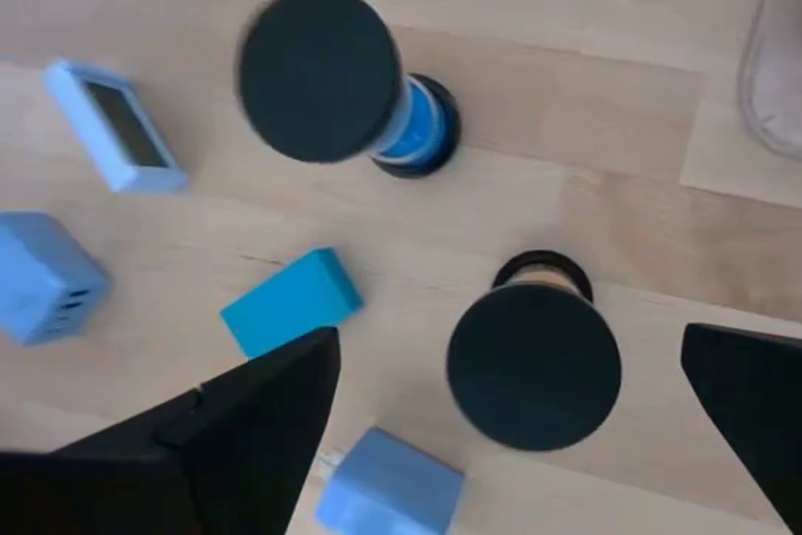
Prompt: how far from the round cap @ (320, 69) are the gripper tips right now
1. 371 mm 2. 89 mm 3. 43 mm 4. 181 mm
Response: 2. 89 mm

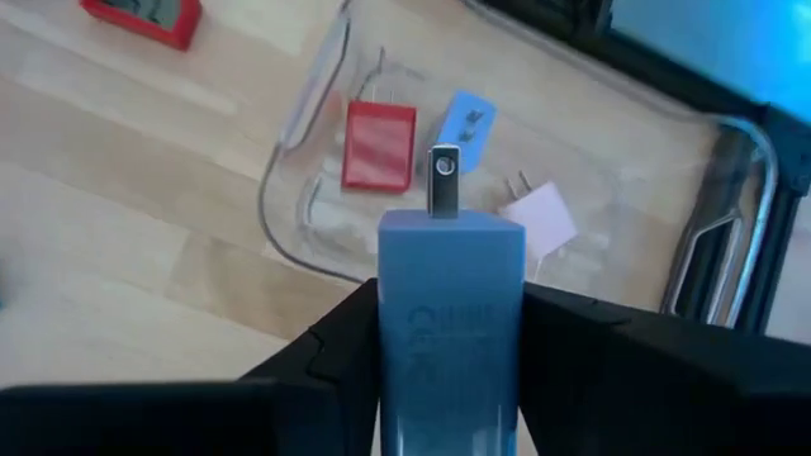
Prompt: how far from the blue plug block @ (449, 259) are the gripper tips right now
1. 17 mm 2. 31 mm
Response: 2. 31 mm

